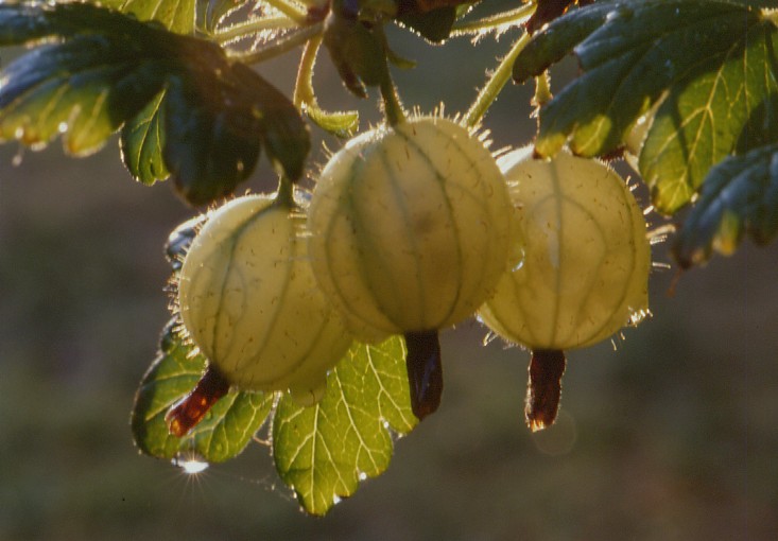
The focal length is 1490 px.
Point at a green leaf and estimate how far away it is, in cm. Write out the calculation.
Location: (345, 426)
Endpoints: (294, 490), (402, 342)
Apparent size = sqrt((402 - 294)**2 + (490 - 342)**2) = 183 px
Actual size ~ 2.0 cm
Distance = focal length * actual size / apparent size = 1490 * 2.0 / 183 = 16.3 cm
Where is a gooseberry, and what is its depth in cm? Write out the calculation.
Location: (260, 301)
Endpoints: (222, 206), (303, 403)
Apparent size = sqrt((303 - 222)**2 + (403 - 206)**2) = 213 px
Actual size ~ 1.8 cm
Distance = focal length * actual size / apparent size = 1490 * 1.8 / 213 = 12.6 cm
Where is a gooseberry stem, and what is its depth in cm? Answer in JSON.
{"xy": [389, 88], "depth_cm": 12.3}
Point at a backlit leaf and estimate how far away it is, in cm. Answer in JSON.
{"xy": [145, 143], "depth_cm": 15.5}
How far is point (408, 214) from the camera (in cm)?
11.6
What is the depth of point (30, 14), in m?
0.119
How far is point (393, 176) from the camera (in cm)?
11.7
